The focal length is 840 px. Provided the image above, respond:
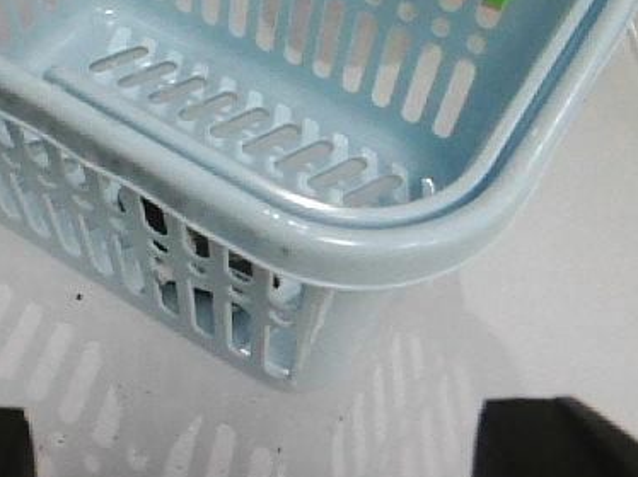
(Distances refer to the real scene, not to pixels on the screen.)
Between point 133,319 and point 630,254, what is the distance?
268mm

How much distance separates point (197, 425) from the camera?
0.389 m

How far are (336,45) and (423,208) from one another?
0.239m

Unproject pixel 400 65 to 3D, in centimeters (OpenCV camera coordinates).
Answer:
(4.4, -9.4, 46.5)

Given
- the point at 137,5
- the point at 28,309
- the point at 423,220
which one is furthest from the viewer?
the point at 137,5

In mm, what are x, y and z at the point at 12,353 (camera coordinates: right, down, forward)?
(-148, 56, 395)

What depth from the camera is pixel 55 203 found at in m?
0.367

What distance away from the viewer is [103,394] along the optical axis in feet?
1.282

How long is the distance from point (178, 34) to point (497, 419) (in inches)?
17.38

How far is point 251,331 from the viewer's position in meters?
0.350

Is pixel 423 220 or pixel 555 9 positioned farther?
pixel 555 9

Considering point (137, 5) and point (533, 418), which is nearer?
point (533, 418)

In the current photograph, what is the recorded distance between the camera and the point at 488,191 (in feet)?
0.802

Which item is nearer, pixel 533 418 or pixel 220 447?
pixel 533 418

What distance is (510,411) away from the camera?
108 mm

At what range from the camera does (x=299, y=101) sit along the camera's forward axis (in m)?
0.490

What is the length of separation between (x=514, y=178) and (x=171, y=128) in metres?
0.100

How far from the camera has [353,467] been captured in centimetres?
39.0

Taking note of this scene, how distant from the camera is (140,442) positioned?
381 mm

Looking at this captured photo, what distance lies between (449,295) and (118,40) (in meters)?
0.251

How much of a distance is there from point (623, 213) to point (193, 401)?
0.864ft

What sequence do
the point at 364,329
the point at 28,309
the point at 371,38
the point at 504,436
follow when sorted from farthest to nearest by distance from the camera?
the point at 371,38 > the point at 28,309 > the point at 364,329 > the point at 504,436

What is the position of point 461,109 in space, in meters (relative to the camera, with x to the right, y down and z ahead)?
(0.073, -0.067, 0.447)
